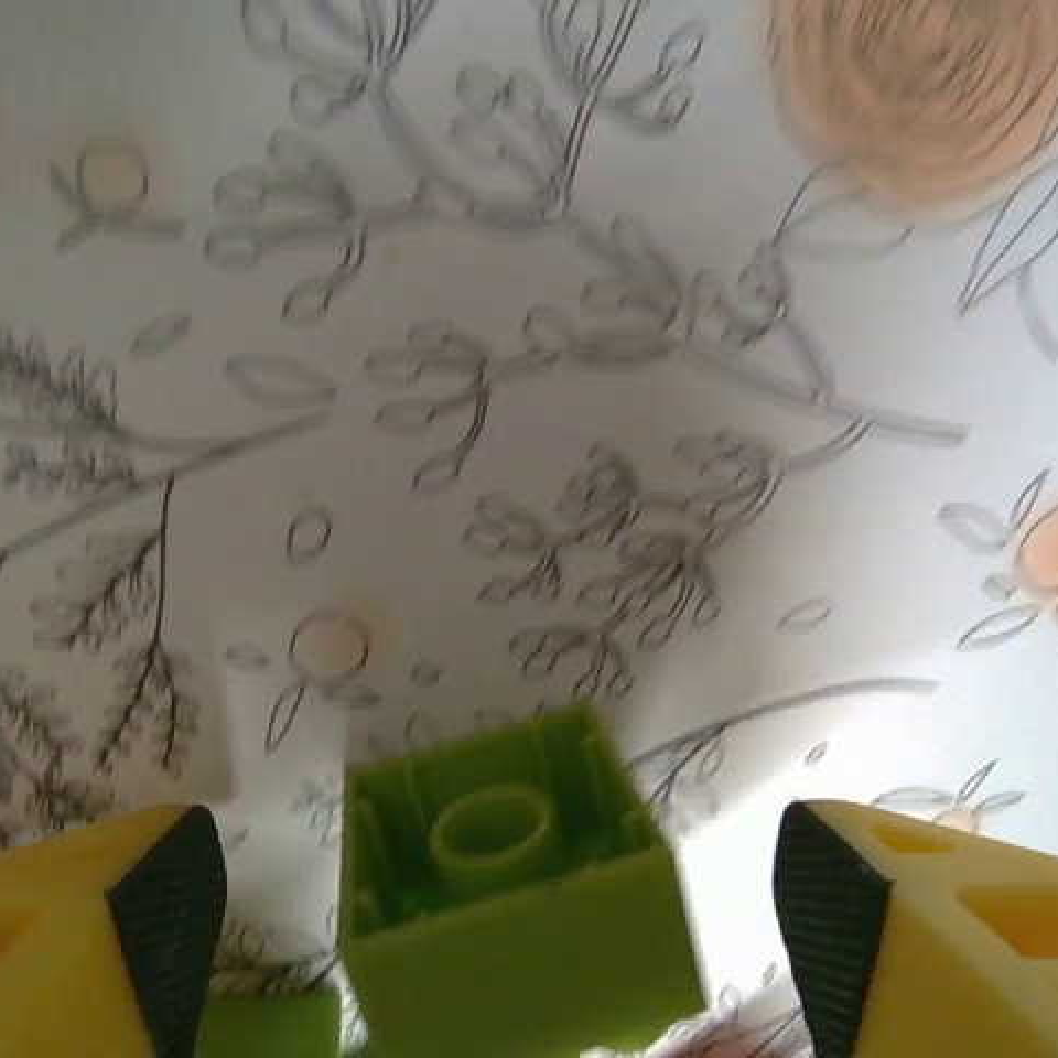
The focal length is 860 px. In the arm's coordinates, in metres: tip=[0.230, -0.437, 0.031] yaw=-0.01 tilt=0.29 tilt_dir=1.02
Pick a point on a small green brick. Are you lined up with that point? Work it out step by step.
Small green brick: at (300, 1026)
Where the gripper would land: (498, 844)
Error right in the picture ≈ -0.025 m
Error up in the picture ≈ -0.030 m
Picture right, in the arm's axes = (cos(yaw), sin(yaw)) = (cos(-0.01), sin(-0.01)) = (1.000, -0.010)
Picture up, in the arm's axes = (-sin(yaw), cos(yaw)) = (0.010, 1.000)
Move = error right × picture right + error up × picture up = -0.025 × (1.000, -0.010) + (-0.030) × (0.010, 1.000) = (-0.025, -0.030) m
Target = tip + move = (0.230, -0.437) + (-0.025, -0.030) = (0.205, -0.467) m
Distance to move = √((-0.025)² + (-0.030)²) = 0.039 m
Lined up (within 0.02 m)? 0.039 ≥ 0.02, so no
